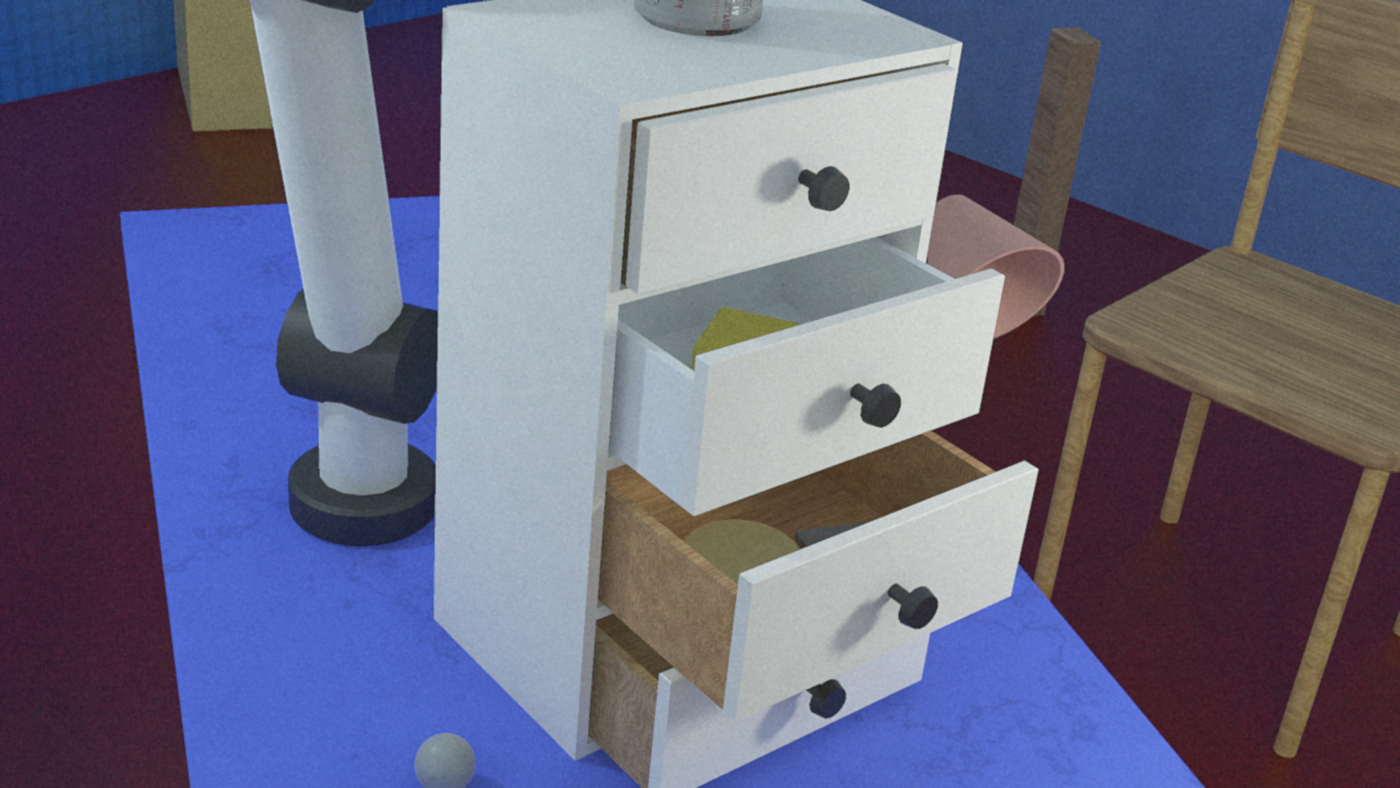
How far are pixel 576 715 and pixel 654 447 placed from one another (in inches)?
9.08

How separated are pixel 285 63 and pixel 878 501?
51.0 cm

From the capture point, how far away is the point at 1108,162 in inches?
146.81

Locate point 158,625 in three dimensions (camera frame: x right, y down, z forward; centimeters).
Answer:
(-70.3, 30.1, 223.6)

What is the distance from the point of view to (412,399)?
1.338 metres

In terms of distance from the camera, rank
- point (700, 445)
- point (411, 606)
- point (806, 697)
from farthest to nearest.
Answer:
point (411, 606), point (806, 697), point (700, 445)

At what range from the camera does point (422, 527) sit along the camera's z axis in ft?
4.572

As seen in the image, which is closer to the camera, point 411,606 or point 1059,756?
point 1059,756

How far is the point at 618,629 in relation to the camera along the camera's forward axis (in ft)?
4.224

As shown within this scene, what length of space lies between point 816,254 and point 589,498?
0.891 feet

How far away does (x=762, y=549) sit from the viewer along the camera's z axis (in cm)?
112.9

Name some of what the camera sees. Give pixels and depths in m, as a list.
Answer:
- ball [445,762]: 1.114 m

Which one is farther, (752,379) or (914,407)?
(914,407)

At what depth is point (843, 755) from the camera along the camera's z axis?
3.952ft

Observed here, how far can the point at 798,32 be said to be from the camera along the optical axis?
1.091 m

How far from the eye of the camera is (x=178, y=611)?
4.198 feet

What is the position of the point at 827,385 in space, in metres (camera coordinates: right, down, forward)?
(0.077, -0.005, 1.038)

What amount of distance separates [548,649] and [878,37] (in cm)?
46.0
